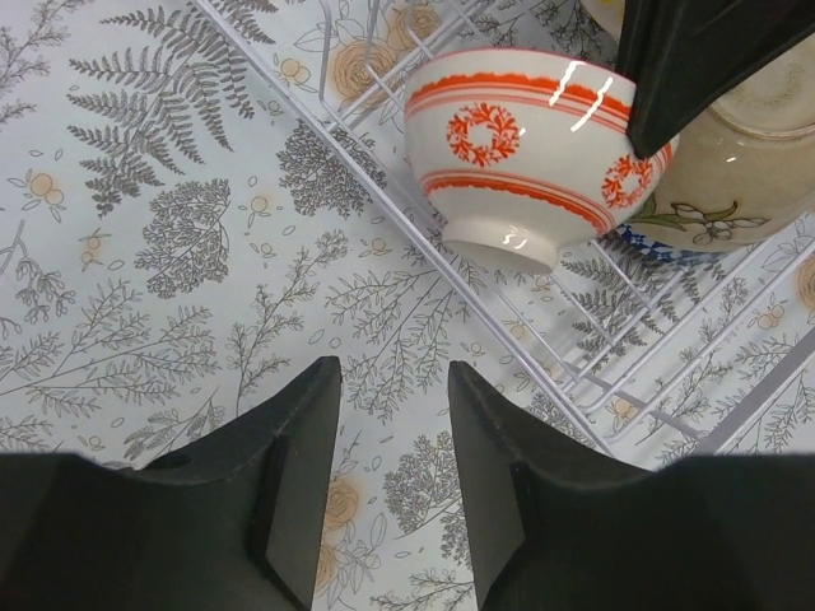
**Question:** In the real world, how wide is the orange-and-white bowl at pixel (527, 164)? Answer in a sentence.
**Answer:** The orange-and-white bowl at pixel (527, 164) measures 7.9 centimetres across.

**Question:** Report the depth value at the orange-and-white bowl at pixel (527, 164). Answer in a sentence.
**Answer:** Seen from the camera, the orange-and-white bowl at pixel (527, 164) lies at a depth of 16.9 centimetres.

